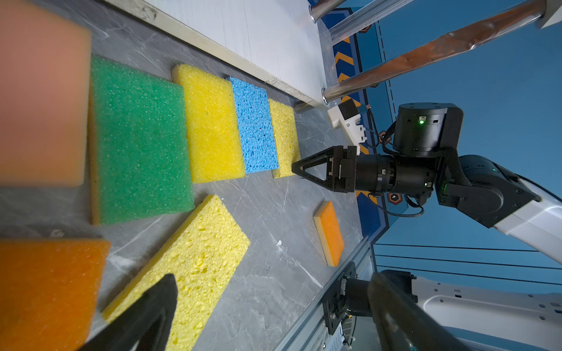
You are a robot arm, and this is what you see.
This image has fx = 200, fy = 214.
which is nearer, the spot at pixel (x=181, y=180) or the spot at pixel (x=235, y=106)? The spot at pixel (x=181, y=180)
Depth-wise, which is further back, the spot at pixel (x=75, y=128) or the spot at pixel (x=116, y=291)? The spot at pixel (x=116, y=291)
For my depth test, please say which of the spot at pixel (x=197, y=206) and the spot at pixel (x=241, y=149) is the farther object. The spot at pixel (x=241, y=149)
